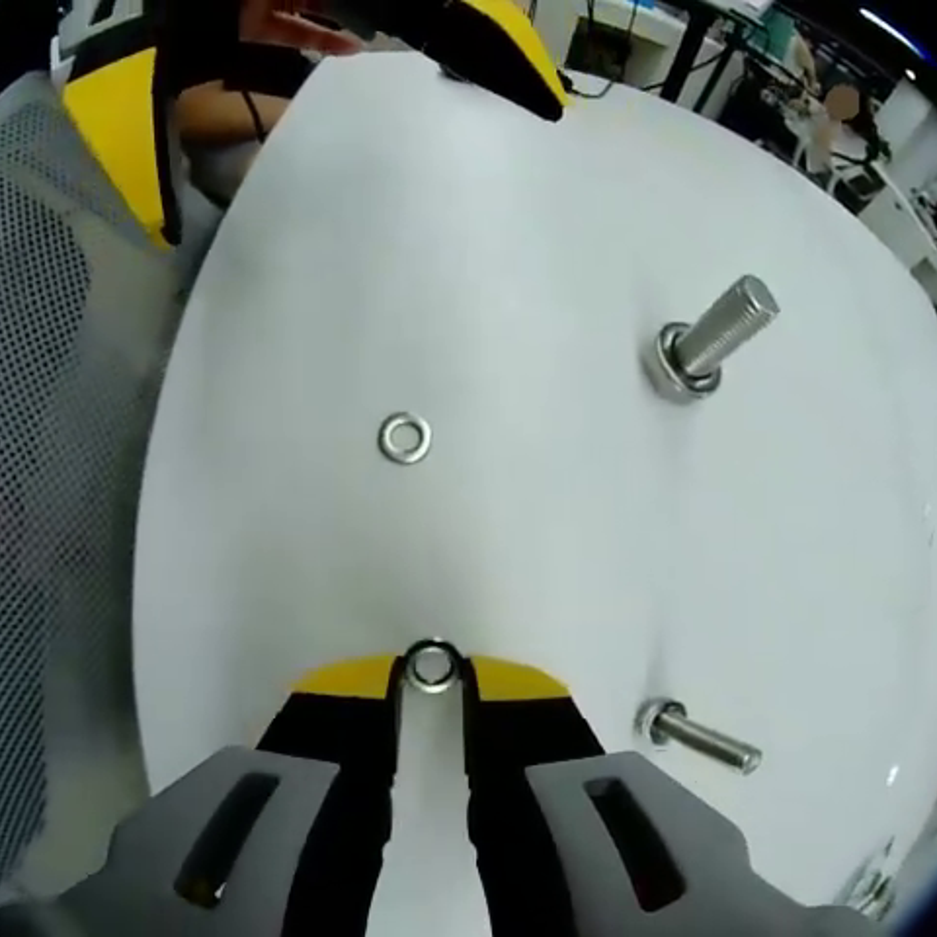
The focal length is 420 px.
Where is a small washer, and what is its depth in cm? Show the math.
Position in the image: (403, 420)
Endpoints: (379, 438), (430, 438)
Apparent size = 430 - 379 = 51 px
Actual size ≈ 1.8 cm
Distance from the camera = focal length × actual size / apparent size = 420 × 1.8 / 51 = 14.8 cm
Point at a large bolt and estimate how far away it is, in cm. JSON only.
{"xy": [684, 360], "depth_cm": 13.5}
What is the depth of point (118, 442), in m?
0.156
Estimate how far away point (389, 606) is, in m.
0.135
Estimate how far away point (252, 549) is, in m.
0.139
